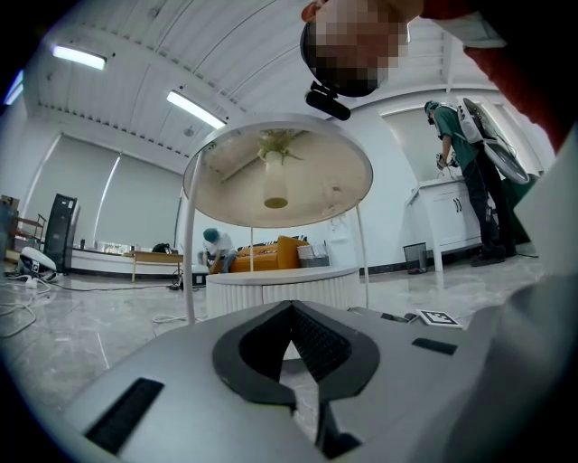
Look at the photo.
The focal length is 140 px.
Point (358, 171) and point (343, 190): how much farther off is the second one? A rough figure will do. 9cm.
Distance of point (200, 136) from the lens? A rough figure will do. 229cm.
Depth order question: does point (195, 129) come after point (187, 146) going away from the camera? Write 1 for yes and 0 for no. 0
